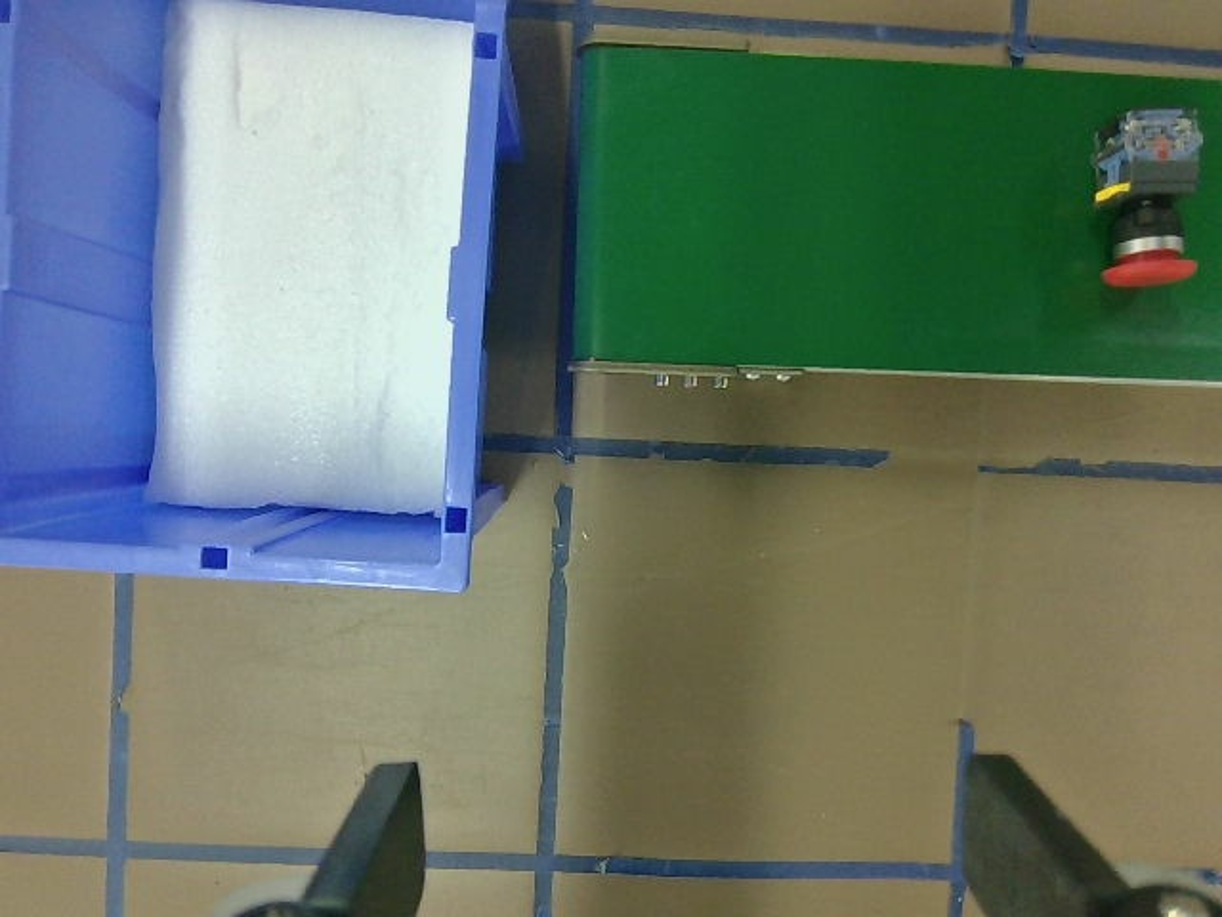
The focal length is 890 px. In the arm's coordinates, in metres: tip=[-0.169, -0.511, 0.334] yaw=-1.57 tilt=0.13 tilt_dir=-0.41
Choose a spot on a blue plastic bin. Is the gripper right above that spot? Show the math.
Blue plastic bin: at (79, 58)
Spot straight below the gripper: (613, 568)
Gap right in the picture ≈ -0.233 m
Gap up in the picture ≈ 0.240 m
Picture right, in the arm's axes = (cos(yaw), sin(yaw)) = (cos(-1.57), sin(-1.57)) = (0.001, -1.000)
Picture up, in the arm's axes = (-sin(yaw), cos(yaw)) = (1.000, 0.001)
Move = gap right × picture right + gap up × picture up = -0.233 × (0.001, -1.000) + 0.240 × (1.000, 0.001) = (0.240, 0.233) m
Target = tip + move = (-0.169, -0.511) + (0.240, 0.233) = (0.071, -0.278) m
Distance to move = √(0.240² + 0.233²) = 0.334 m
Lined up (within 0.02 m)? 0.334 ≥ 0.02, so no
